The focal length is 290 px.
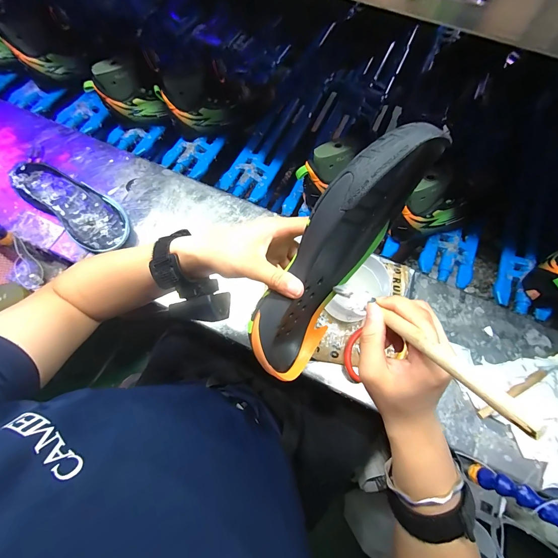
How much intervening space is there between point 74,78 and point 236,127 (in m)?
0.433

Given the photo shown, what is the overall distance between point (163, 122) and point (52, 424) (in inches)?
26.36

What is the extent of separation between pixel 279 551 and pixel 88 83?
77.9 cm

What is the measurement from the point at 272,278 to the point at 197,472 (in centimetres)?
15.9

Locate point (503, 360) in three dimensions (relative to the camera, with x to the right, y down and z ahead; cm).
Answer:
(34.8, 12.7, 44.8)

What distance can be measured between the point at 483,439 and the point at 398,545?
0.240 meters

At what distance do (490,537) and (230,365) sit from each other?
46.4cm

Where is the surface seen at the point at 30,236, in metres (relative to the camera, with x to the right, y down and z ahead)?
(-0.443, -0.075, 0.518)

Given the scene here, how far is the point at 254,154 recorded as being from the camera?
0.636m

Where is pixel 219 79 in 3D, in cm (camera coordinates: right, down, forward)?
(-11.7, -39.1, 56.9)

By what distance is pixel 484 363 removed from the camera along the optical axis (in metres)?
0.446

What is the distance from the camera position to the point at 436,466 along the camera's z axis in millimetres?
230

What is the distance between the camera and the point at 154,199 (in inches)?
21.82

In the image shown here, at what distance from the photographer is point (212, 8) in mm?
817

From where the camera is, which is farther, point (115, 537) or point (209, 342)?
point (209, 342)

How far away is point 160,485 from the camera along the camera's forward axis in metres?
0.196

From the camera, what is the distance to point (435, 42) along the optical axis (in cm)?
79.4

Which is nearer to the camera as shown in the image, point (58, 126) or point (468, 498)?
point (468, 498)

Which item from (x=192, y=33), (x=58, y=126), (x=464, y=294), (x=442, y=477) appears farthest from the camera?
(x=192, y=33)

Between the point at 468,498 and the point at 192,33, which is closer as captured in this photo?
the point at 468,498

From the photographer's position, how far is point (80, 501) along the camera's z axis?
168 millimetres

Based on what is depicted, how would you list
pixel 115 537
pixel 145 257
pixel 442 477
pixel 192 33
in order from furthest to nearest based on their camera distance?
pixel 192 33 > pixel 145 257 > pixel 442 477 > pixel 115 537

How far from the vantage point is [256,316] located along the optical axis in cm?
26.9
